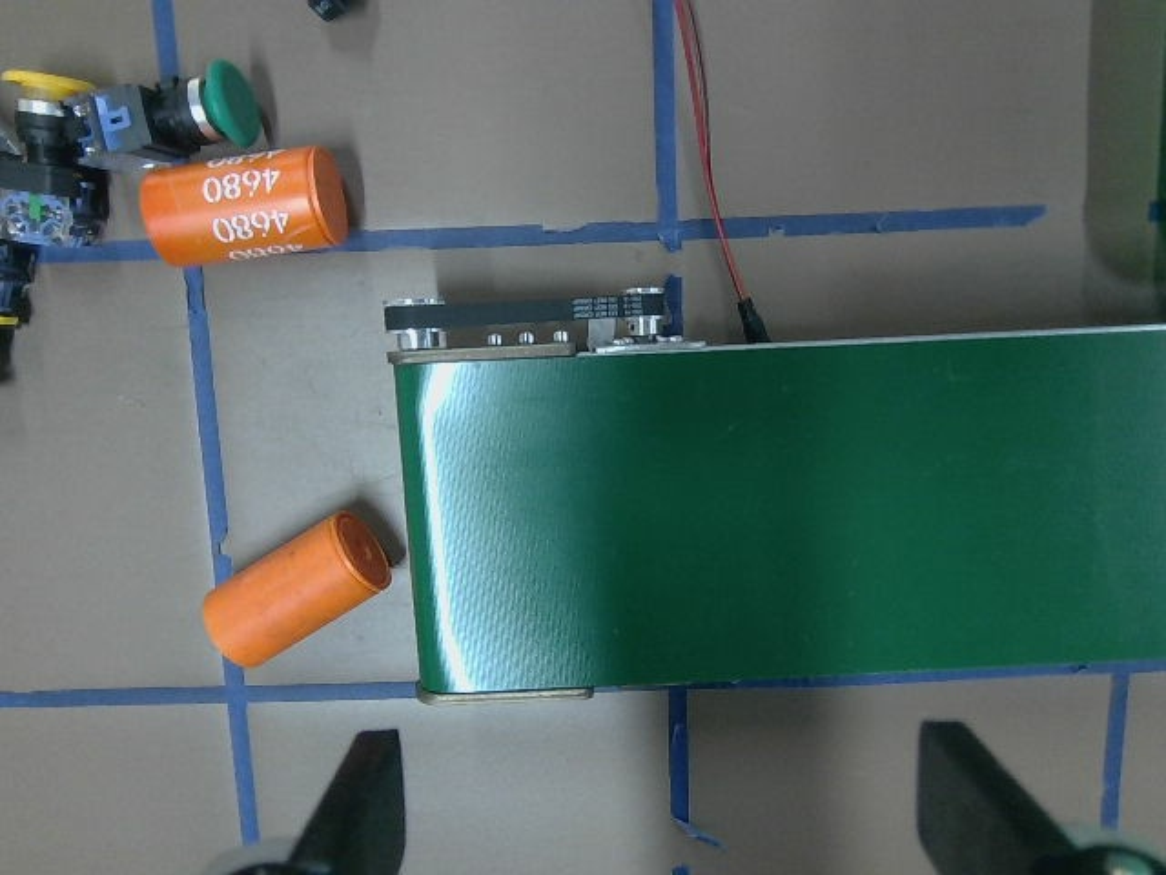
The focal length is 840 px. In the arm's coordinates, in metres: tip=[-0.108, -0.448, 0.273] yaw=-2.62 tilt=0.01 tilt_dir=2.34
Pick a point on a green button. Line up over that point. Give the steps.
Green button: pixel (228, 99)
Where the gripper would land: (618, 511)
Offset right in the image ≈ -0.169 m
Offset up in the image ≈ 0.185 m
Image right, in the arm's axes = (cos(yaw), sin(yaw)) = (cos(-2.62), sin(-2.62)) = (-0.867, -0.498)
Image up, in the arm's axes = (-sin(yaw), cos(yaw)) = (0.498, -0.867)
Move = offset right · image right + offset up · image up = -0.169 · (-0.867, -0.498) + 0.185 · (0.498, -0.867) = (0.239, -0.076) m
Target = tip + move = (-0.108, -0.448) + (0.239, -0.076) = (0.131, -0.524) m
Distance to move = √(0.239² + (-0.076)²) = 0.251 m
Lined up already (within 0.02 m)? 0.251 ≥ 0.02, so no
